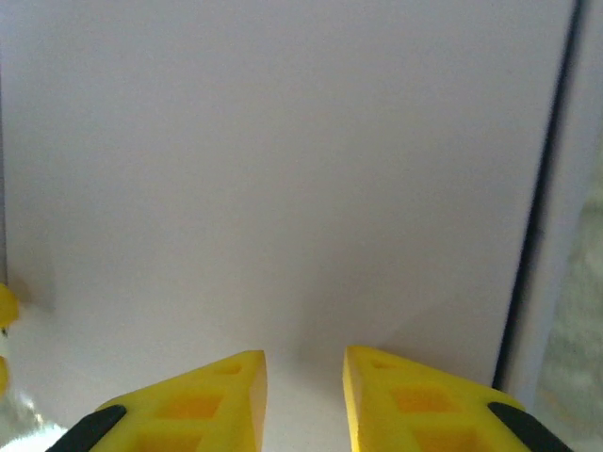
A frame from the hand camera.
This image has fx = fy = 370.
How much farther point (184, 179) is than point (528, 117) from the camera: 5 cm.
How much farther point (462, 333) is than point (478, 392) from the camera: 4 cm.
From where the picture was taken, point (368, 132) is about 10 cm away.
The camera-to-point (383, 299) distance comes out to 11 cm.
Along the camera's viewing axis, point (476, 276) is 10 cm out.
